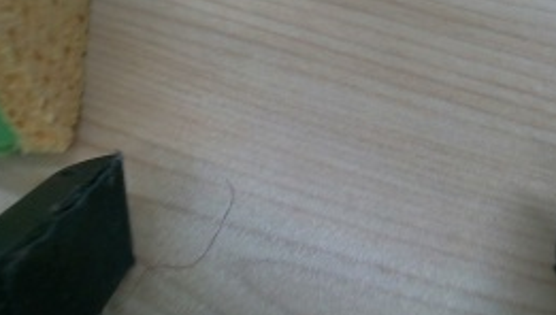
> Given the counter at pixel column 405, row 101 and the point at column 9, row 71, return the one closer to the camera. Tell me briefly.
The point at column 9, row 71 is nearer.
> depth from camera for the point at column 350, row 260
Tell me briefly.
The depth is 0.097 m.
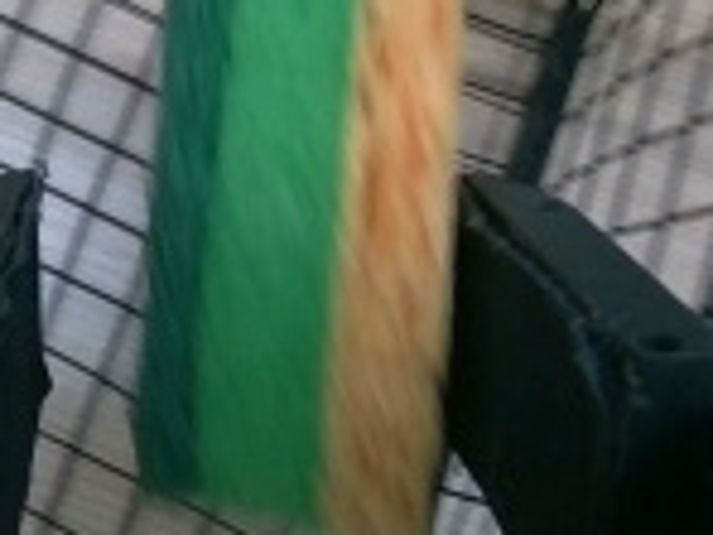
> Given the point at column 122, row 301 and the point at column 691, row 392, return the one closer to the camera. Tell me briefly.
The point at column 691, row 392 is nearer.
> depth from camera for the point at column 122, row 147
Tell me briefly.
The depth is 0.185 m.
